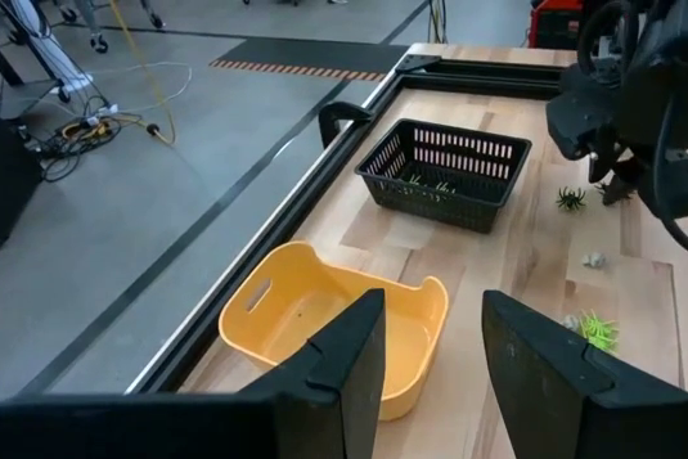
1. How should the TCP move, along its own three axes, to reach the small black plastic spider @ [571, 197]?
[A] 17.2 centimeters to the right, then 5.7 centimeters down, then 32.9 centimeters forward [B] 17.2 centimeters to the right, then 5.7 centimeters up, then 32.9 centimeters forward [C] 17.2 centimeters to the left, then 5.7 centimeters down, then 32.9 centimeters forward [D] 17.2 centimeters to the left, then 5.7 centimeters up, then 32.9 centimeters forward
A
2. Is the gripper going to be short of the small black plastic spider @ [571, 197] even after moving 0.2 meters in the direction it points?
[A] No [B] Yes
B
